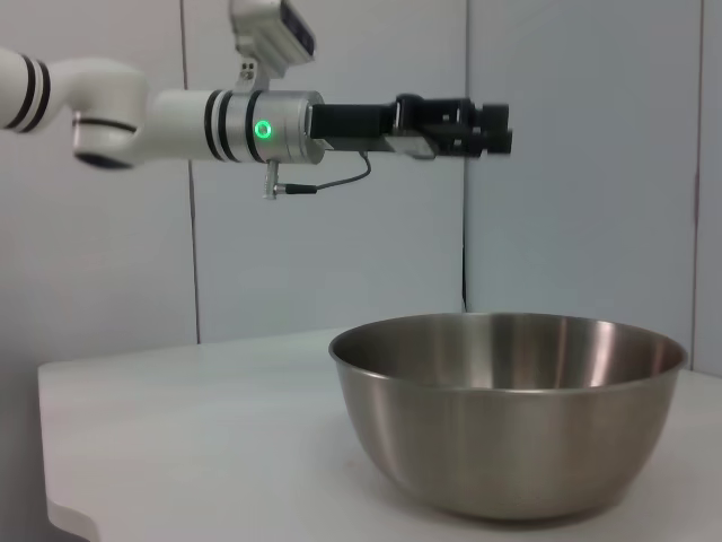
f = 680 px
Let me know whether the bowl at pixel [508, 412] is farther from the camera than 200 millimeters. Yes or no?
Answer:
yes
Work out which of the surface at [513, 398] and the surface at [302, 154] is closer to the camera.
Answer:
the surface at [513, 398]
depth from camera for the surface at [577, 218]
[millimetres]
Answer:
832 millimeters
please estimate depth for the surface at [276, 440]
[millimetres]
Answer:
540 millimeters
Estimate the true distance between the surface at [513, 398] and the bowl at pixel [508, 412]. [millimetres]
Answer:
9 millimeters
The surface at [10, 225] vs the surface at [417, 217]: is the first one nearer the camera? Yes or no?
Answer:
yes
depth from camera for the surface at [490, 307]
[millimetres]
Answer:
1001 millimeters
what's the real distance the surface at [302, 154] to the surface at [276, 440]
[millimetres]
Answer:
229 millimeters
